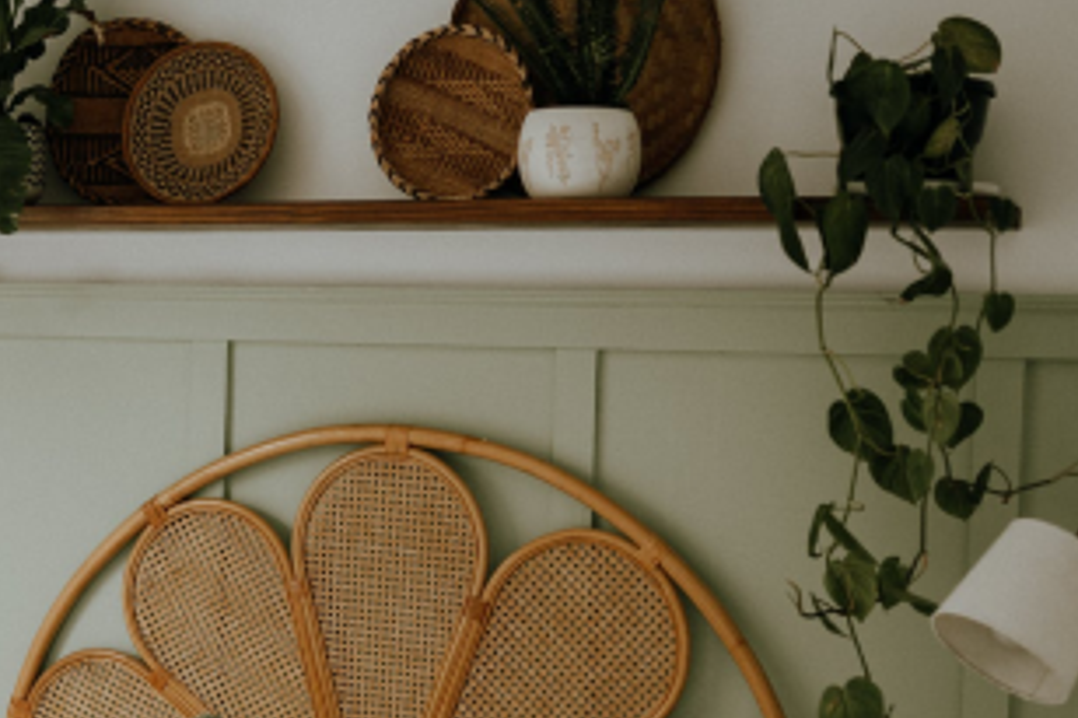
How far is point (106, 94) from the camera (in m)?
2.82
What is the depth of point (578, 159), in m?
2.43
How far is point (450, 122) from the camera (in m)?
2.61
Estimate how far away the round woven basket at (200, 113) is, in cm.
275.6
